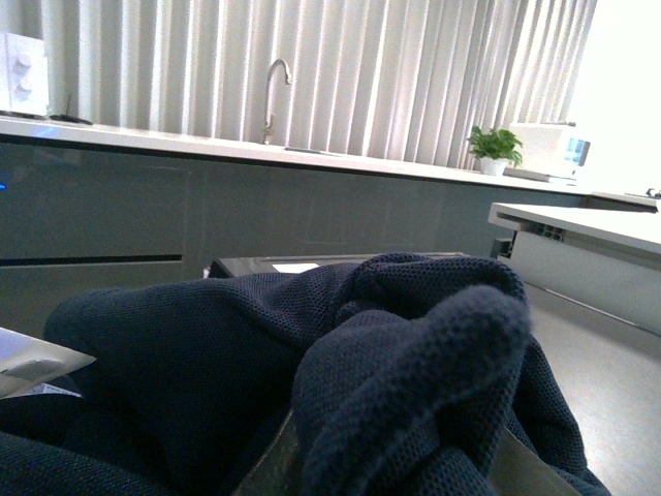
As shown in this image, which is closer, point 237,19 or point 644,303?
point 644,303

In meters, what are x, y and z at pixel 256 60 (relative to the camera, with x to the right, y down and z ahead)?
(-0.345, -0.889, 1.891)

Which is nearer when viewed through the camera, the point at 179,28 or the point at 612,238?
the point at 612,238

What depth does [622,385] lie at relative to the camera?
0.39 meters

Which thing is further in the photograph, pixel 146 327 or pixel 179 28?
pixel 179 28

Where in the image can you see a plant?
(495,148)

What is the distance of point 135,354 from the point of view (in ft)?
0.33

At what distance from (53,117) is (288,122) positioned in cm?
100.1

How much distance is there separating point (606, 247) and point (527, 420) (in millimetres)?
668

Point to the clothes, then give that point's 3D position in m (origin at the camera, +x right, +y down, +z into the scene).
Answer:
(208, 362), at (-0.028, 0.025, 0.095)

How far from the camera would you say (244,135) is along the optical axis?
1954mm

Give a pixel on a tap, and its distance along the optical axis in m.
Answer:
(269, 100), 1.927 m

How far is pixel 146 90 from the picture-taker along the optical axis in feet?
5.49

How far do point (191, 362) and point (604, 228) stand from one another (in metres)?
0.73

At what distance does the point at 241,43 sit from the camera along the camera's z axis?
1.82 metres

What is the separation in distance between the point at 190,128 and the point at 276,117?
424 mm

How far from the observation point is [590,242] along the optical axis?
2.170ft

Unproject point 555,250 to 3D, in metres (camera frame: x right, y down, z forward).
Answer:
(0.389, -0.004, 0.710)

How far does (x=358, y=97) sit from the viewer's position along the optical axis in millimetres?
2286

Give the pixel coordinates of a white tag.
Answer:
[36, 366]

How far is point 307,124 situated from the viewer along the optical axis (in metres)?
2.13
